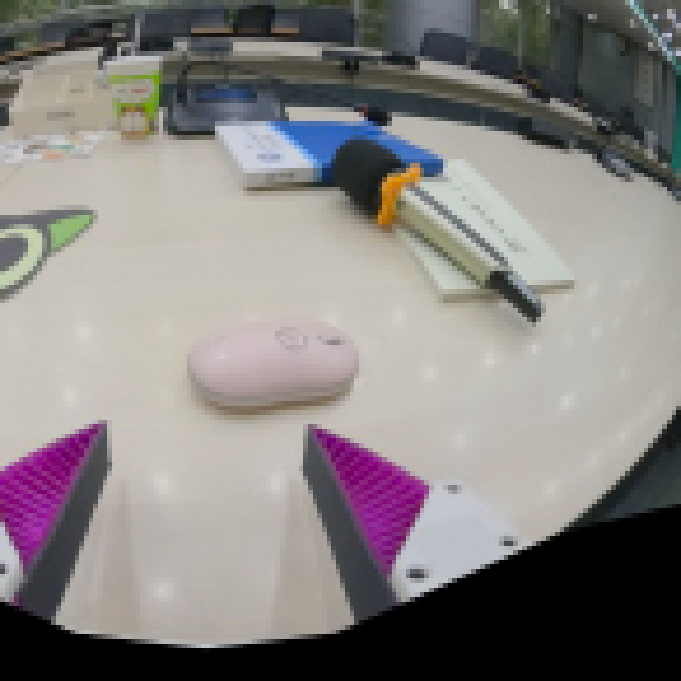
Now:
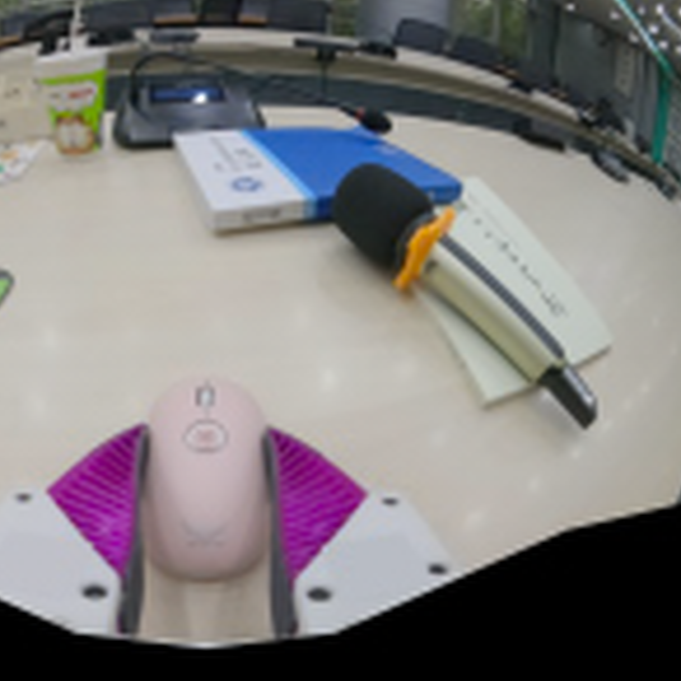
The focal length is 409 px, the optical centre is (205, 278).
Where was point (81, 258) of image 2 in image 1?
[147, 203]
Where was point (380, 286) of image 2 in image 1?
[368, 225]
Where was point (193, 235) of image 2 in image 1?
[229, 192]
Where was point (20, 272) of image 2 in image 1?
[102, 211]
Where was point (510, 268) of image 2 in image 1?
[478, 219]
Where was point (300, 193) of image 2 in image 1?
[310, 162]
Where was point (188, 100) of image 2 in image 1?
[226, 99]
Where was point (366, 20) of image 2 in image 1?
[394, 33]
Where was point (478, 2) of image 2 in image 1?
[506, 13]
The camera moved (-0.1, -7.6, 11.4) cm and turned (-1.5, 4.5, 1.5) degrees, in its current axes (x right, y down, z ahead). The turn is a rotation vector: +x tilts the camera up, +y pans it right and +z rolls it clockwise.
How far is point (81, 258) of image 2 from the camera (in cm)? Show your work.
Match in image 1: (147, 203)
Lens distortion: small
Corrected for the turn = (147, 203) rotated by (1.5, -4.5, -1.5) degrees = (111, 193)
Parallax in y = 193 - 258 = -65 px
Pixels from centre = 193 - 278 = -85 px
Depth = (focal length · move down - pixels from centre · move ahead) / parallax = (409 · (-7.6) - (-85) · 11.4) / (-65) = (-3108.4 - (-969)) / (-65) = -2139.4 / (-65) = 32.9 cm
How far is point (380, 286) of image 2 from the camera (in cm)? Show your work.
Match in image 1: (368, 225)
Lens distortion: too large to triangulate
Depth by eye ≈ 29.9 cm
